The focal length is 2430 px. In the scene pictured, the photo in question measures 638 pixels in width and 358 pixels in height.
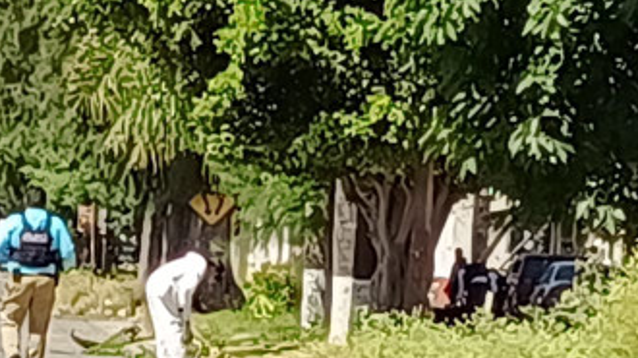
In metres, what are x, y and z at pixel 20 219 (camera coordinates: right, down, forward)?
(-3.10, 0.42, 25.10)

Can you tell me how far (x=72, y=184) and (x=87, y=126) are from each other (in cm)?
781

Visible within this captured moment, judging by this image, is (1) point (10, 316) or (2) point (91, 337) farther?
(2) point (91, 337)

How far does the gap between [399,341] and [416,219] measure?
806cm

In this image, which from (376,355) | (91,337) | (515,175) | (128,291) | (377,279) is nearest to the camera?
(515,175)

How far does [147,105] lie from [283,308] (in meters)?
8.42

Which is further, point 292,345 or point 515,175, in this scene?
point 292,345

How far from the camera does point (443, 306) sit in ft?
158

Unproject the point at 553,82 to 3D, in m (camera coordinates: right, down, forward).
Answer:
(1.59, -0.65, 16.69)

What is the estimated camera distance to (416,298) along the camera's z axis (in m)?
30.6

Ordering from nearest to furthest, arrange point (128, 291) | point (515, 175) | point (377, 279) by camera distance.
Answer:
1. point (515, 175)
2. point (377, 279)
3. point (128, 291)

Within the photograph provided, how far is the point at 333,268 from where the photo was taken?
30979 millimetres

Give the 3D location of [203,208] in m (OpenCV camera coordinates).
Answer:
(-1.97, 0.49, 41.60)

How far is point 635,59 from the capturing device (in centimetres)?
1773

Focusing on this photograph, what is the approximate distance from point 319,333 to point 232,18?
821 cm

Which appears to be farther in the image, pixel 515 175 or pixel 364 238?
pixel 364 238

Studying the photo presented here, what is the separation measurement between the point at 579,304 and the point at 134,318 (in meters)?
34.6

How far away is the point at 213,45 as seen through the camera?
88.2ft

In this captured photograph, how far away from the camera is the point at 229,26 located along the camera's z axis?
2571 centimetres

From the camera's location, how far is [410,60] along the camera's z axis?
2175 centimetres

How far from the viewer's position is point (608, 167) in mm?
17847

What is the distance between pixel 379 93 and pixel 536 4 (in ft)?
31.0

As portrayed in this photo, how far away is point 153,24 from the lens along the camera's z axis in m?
26.6
